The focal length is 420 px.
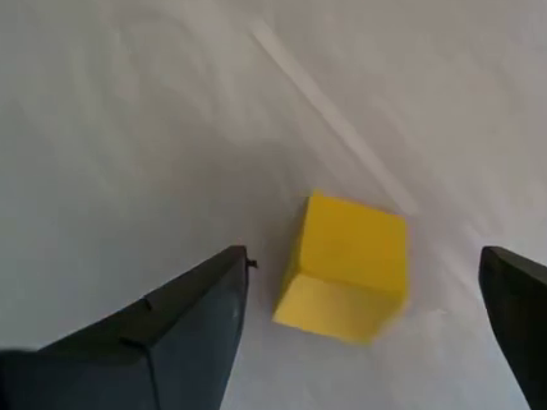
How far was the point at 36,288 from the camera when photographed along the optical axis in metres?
0.125

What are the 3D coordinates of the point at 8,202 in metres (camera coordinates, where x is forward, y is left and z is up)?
(0.123, 0.073, 0.001)

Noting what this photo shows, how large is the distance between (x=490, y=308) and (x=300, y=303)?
48mm

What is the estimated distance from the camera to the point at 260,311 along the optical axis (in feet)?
0.417

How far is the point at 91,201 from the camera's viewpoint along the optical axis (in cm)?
12.4

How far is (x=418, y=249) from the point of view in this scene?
5.04 inches

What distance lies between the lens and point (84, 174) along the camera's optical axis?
12.4 cm

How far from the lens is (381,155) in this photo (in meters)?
0.126

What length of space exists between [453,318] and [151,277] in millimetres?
95

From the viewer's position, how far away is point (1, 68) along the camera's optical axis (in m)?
0.122

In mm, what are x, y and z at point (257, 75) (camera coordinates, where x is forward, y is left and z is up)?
(124, 4, 38)

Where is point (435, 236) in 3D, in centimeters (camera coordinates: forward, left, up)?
(12.8, -5.2, -1.0)

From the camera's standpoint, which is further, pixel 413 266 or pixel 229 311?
pixel 413 266

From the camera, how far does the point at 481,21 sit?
0.413 feet

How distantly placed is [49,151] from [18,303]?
4.3 cm

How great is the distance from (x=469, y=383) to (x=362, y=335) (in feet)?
0.157

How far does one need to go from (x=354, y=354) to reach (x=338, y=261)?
4.1 cm

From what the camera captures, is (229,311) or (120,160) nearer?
(229,311)

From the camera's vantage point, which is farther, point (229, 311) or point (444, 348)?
point (444, 348)

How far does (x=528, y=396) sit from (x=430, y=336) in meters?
0.049

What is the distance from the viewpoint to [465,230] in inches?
5.06
